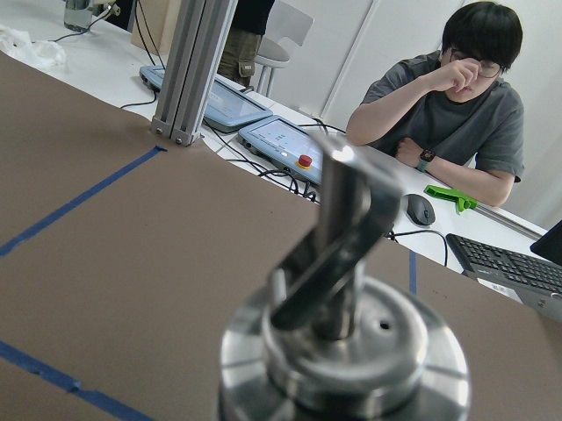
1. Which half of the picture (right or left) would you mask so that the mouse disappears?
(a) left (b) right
(b) right
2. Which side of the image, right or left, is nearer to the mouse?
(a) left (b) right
(b) right
